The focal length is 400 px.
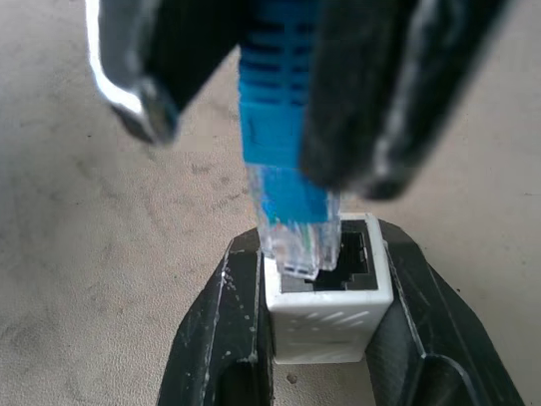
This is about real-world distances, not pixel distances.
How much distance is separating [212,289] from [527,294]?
79mm

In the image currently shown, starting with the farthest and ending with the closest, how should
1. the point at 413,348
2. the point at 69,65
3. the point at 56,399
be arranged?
the point at 69,65 > the point at 56,399 > the point at 413,348

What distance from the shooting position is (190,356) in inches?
2.45

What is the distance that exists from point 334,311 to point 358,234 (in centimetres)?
1.6

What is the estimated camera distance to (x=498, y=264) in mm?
101

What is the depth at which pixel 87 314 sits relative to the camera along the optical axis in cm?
8.9

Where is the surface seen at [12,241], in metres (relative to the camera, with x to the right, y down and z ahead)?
(-0.065, 0.010, 0.099)

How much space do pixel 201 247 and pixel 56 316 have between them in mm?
36

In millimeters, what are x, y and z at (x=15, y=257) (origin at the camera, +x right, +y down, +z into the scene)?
(-63, 14, 97)

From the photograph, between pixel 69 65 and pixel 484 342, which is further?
pixel 69 65

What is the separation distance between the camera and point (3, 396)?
0.079 metres

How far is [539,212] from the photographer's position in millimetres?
112

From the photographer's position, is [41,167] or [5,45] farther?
[5,45]

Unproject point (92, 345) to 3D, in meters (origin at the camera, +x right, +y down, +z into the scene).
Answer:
(-0.039, 0.031, 0.085)

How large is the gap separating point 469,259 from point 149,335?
0.081 m

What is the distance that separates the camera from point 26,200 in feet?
0.350

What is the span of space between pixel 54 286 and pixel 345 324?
0.068 meters

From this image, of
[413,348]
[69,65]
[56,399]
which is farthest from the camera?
[69,65]

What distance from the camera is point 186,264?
9.7 cm

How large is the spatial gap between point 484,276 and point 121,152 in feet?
0.349

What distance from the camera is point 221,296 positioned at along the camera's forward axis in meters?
0.069

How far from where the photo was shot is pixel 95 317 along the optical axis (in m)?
0.089

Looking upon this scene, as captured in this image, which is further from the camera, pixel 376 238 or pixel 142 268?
pixel 142 268
